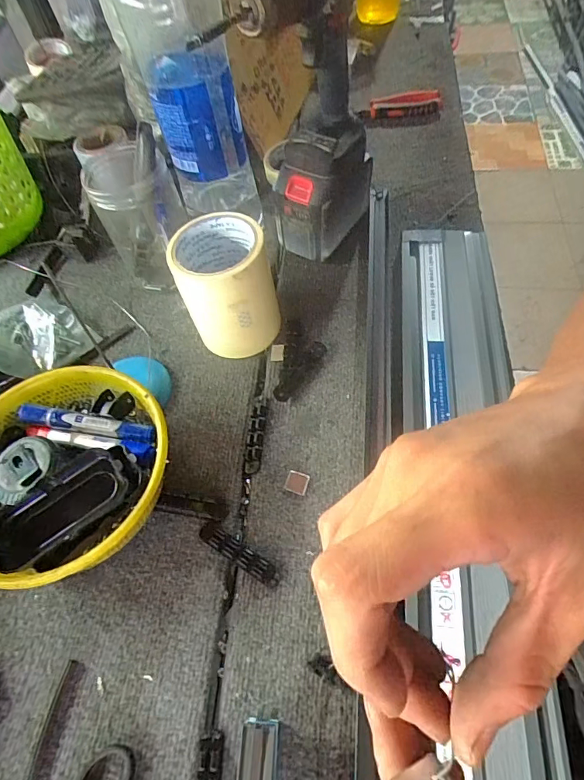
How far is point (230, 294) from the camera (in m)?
0.430
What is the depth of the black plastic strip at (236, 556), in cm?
39.3
